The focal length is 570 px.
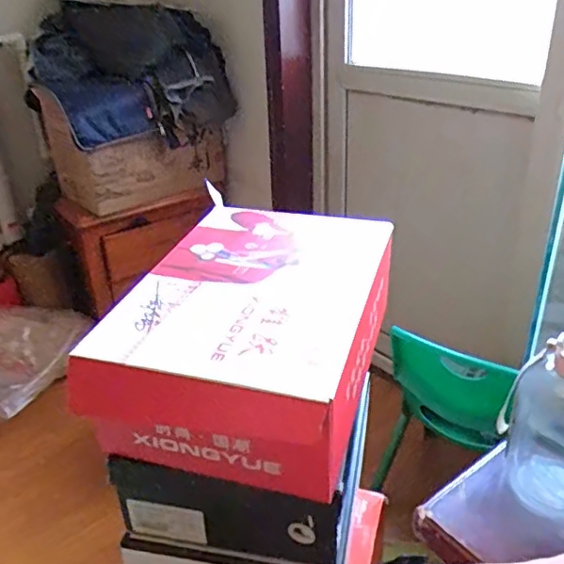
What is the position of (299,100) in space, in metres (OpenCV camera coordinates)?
(0.052, -0.525, 1.643)

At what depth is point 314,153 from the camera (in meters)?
1.712

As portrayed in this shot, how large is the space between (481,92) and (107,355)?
4.657ft

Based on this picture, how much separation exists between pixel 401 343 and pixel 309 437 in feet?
2.285

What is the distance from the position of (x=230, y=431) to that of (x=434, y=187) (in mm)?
996

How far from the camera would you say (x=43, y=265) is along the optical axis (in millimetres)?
1878

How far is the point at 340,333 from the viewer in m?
0.500

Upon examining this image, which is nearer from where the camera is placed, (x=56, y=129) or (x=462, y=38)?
(x=462, y=38)

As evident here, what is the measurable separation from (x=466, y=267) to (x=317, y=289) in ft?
2.900

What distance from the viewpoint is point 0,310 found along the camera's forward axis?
5.327 ft

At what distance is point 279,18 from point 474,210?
718 millimetres

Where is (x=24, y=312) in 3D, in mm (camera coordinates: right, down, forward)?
(-757, 88, 1679)

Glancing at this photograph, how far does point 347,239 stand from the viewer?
65.0 centimetres

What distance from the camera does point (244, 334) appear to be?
502 millimetres

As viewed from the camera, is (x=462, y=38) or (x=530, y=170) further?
(x=462, y=38)

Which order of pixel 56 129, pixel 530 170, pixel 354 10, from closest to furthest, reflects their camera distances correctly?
1. pixel 530 170
2. pixel 354 10
3. pixel 56 129

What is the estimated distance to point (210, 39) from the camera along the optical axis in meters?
1.626

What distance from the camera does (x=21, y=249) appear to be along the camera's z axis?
6.008 ft

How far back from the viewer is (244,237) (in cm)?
67.1

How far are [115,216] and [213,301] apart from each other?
3.955ft

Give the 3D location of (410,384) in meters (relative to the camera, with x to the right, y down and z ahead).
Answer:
(0.261, 0.209, 1.161)

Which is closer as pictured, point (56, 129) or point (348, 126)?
point (348, 126)

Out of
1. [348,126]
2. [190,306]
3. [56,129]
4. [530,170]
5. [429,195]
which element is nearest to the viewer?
[190,306]
